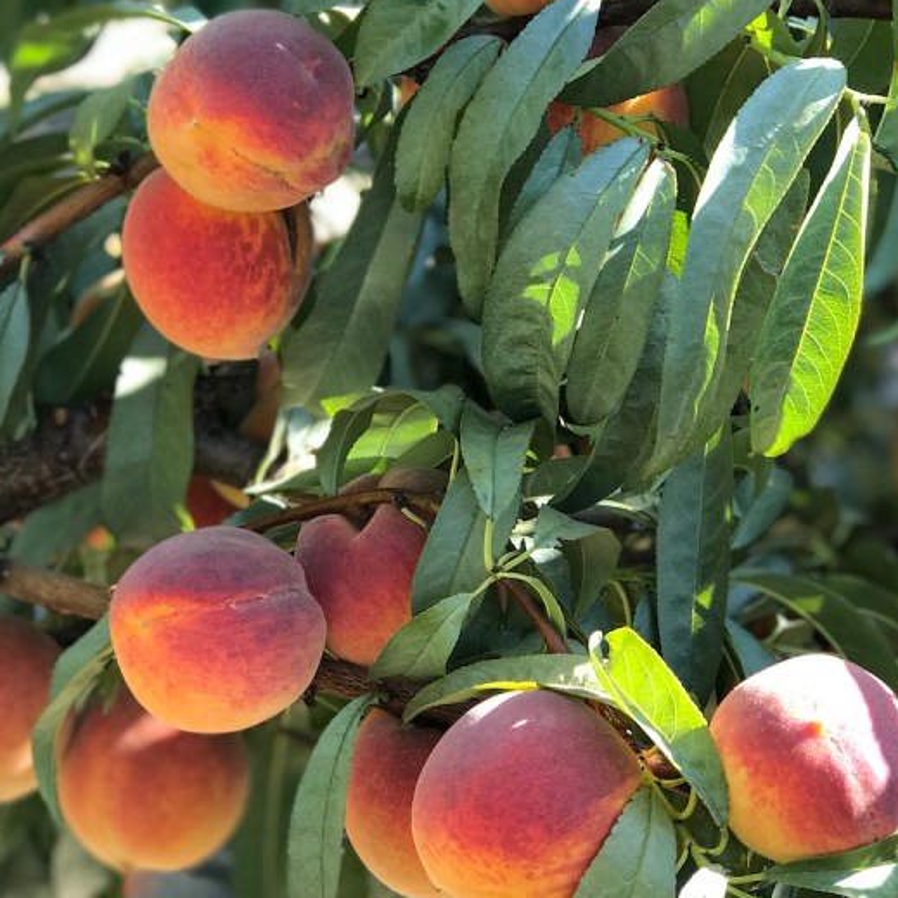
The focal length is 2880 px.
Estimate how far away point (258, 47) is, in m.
1.022
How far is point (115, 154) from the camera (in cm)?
115.4
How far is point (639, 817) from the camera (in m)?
0.909
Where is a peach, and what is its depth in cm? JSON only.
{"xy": [521, 803], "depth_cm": 90.0}
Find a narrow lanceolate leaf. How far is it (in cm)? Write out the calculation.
Pixel: (737, 229)
Edges: (661, 443), (803, 63)
Size in the image = sqrt((803 - 661)^2 + (443 - 63)^2) = 406 px
Actual size ≈ 12.6 cm
Distance = focal length * actual size / size in the image = 2880 * 12.6 / 406 = 89.4 cm
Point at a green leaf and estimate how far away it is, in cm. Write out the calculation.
Pixel: (814, 305)
Edges: (772, 454), (862, 121)
Size in the image = sqrt((862 - 772)^2 + (454 - 121)^2) = 345 px
Actual size ≈ 10.8 cm
Distance = focal length * actual size / size in the image = 2880 * 10.8 / 345 = 90.2 cm
